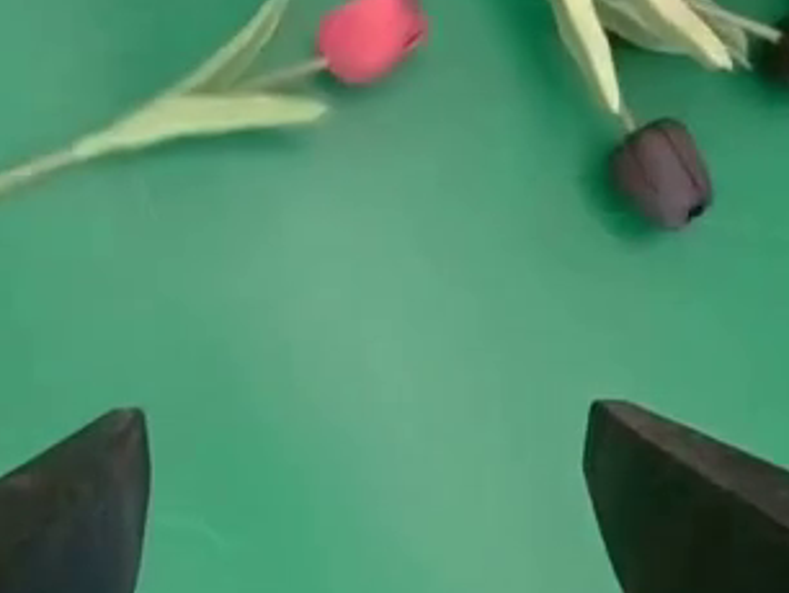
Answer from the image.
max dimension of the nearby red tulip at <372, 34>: 1.8 inches
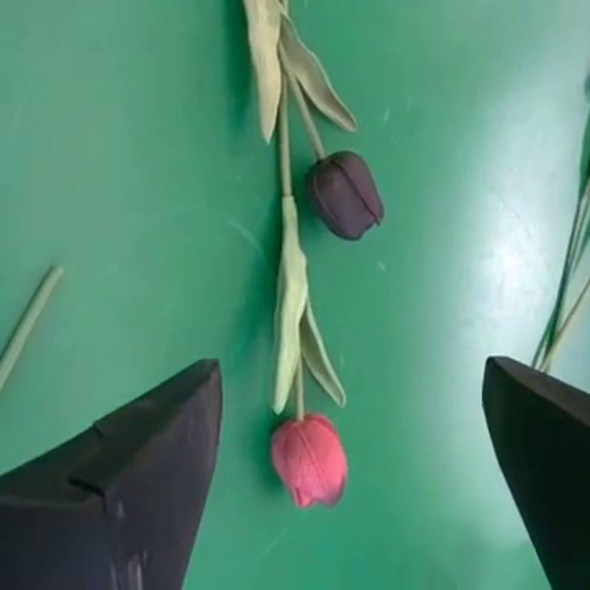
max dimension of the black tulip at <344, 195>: 1.8 inches
